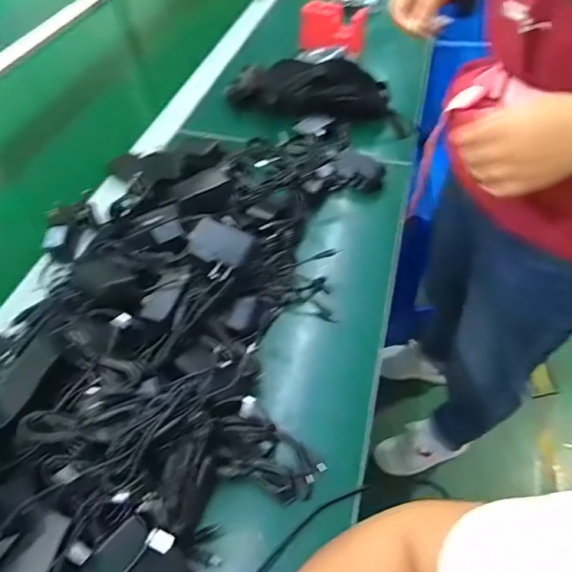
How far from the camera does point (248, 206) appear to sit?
608 mm

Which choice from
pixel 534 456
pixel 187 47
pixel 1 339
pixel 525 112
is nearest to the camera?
pixel 525 112

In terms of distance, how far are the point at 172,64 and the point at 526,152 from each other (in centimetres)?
124.0

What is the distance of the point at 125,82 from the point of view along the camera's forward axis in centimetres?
132.7

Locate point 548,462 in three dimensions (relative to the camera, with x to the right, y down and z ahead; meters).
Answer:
(0.655, 0.441, 1.159)

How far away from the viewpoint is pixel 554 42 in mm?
457

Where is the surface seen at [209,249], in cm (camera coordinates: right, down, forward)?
(-8.3, -4.0, 50.8)

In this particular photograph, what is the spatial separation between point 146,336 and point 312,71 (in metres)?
0.633

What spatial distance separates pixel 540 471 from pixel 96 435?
115.4 centimetres

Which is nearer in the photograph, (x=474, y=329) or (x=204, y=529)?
(x=204, y=529)

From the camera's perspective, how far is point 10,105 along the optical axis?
3.507ft

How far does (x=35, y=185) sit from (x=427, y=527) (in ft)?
3.876

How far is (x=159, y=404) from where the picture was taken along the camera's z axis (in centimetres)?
38.8

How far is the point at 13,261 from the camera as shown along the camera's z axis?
44.72 inches

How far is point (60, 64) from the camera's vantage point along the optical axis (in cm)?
116.6

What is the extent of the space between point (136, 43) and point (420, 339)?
115.0 centimetres

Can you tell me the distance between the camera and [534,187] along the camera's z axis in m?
0.462

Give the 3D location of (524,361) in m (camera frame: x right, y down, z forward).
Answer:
(0.380, 0.121, 0.742)

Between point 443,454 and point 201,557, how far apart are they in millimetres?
839

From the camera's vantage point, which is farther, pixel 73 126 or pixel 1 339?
pixel 73 126

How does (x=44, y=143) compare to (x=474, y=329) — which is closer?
(x=474, y=329)

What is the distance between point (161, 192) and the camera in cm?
61.8

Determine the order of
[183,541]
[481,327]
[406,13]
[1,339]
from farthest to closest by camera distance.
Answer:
[481,327] > [406,13] > [1,339] > [183,541]
